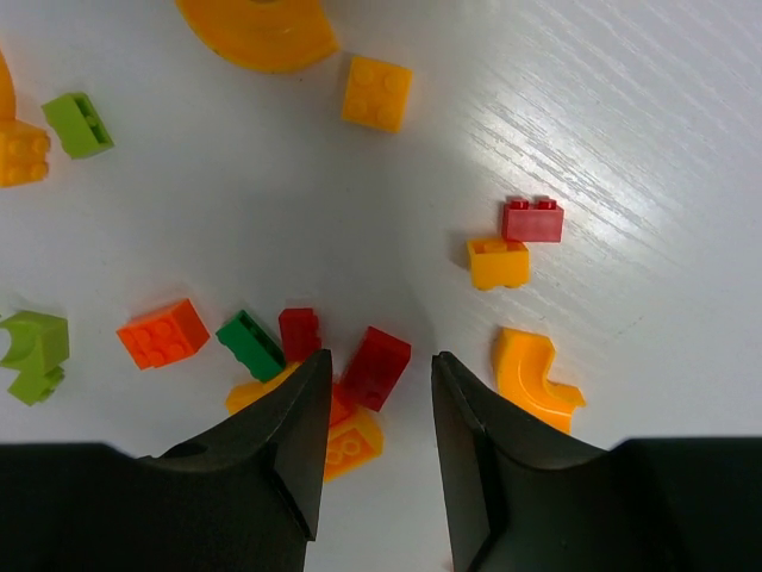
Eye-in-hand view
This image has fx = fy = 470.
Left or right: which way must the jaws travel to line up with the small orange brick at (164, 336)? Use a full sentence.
Aligning the TCP with the small orange brick at (164, 336) requires a shift to the left.
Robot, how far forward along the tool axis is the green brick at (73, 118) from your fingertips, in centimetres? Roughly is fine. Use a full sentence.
The forward offset of the green brick at (73, 118) from the gripper's fingertips along the gripper's pointing direction is 4 centimetres.
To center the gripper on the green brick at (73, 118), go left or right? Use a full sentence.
Aligning the TCP with the green brick at (73, 118) requires a shift to the left.
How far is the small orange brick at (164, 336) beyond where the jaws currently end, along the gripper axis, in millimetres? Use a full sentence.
Projected onto the approach axis, the distance from the fingertips to the small orange brick at (164, 336) comes to 5 millimetres.
